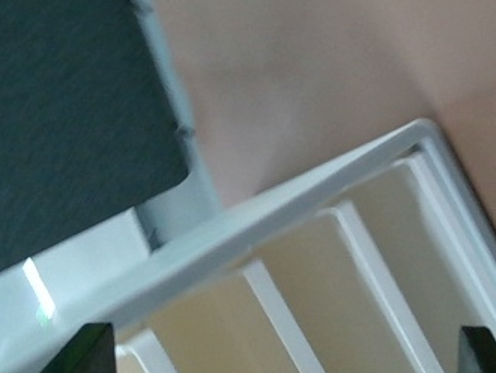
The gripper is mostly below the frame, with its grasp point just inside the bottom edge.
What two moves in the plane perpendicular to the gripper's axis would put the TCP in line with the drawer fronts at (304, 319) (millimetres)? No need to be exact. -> left by 1 mm, then down by 53 mm
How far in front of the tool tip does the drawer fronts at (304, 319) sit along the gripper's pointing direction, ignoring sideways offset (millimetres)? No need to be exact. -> 156 mm
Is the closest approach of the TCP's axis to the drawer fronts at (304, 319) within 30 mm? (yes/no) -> no
